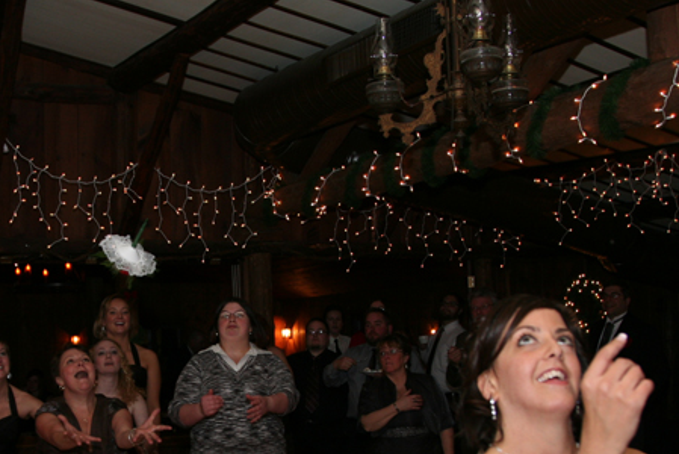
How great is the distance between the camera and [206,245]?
24.7ft

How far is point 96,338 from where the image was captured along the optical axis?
4588mm

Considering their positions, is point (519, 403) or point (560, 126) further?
point (560, 126)

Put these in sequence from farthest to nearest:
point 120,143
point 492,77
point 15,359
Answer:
point 15,359, point 120,143, point 492,77

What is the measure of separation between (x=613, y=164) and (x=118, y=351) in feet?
14.5

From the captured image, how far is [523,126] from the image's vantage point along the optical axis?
5.21 metres

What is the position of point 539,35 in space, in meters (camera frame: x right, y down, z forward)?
(0.91, -0.87, 4.82)

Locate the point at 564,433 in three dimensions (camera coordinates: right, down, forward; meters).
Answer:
(0.37, 0.34, 1.64)

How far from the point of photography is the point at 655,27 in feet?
15.6

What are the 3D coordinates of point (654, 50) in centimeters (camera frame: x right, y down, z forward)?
(140, -78, 477)

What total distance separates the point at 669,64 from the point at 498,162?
3.71 feet

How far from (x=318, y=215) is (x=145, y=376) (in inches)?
115

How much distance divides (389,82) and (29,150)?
13.4 ft

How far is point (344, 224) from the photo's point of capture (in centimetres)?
809

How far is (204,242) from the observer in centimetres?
752

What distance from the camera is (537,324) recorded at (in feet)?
5.42

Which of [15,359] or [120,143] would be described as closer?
[120,143]

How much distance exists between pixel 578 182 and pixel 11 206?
4.39 meters

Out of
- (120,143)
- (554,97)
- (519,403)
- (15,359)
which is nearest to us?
(519,403)

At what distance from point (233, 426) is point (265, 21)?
10.4ft

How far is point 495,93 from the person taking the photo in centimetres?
394

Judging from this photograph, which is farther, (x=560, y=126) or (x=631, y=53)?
(x=631, y=53)

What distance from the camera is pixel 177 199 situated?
766cm
